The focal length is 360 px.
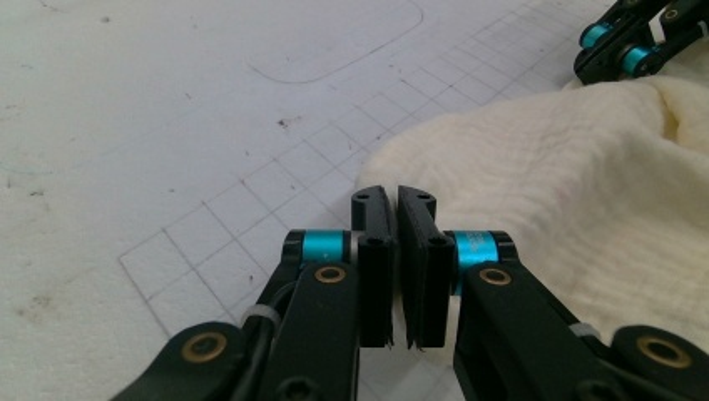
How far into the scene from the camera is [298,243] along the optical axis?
8.5 centimetres

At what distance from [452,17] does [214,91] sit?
0.604ft

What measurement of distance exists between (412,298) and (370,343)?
0.014 metres

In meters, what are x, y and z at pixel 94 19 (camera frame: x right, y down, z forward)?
(-0.172, -0.120, 0.237)

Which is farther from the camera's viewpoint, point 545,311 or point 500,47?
point 500,47

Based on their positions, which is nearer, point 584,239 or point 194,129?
point 584,239

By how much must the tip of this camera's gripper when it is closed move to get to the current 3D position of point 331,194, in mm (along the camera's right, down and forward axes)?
(-20, -10, 58)

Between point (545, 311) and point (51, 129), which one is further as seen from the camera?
point (51, 129)

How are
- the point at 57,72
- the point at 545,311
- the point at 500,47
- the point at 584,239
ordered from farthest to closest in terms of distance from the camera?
the point at 500,47, the point at 57,72, the point at 584,239, the point at 545,311

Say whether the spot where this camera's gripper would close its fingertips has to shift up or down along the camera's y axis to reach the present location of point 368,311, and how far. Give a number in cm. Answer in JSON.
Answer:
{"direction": "down", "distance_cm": 1.7}

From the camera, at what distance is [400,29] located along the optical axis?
0.259m

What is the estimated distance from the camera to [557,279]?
0.464 ft

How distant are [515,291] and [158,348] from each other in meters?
0.122

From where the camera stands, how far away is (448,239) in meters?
0.081

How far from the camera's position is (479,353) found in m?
0.068

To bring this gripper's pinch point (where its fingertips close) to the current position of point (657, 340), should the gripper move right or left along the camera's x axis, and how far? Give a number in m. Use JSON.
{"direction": "right", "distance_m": 0.037}

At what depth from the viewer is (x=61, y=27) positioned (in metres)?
0.230

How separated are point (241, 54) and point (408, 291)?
199 mm

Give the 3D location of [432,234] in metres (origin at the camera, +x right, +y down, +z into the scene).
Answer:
(0.018, 0.008, 0.082)

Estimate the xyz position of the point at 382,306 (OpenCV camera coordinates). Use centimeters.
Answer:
(0.6, 2.4, 8.1)

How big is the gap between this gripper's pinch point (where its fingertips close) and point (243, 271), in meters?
0.067

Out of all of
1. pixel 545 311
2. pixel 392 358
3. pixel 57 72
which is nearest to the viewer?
pixel 545 311

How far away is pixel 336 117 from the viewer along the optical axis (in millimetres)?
201

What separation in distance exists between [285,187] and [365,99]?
0.254 ft

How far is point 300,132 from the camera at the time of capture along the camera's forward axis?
0.632ft

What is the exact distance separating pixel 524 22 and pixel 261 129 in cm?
22.4

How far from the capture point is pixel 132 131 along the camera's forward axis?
7.25 inches
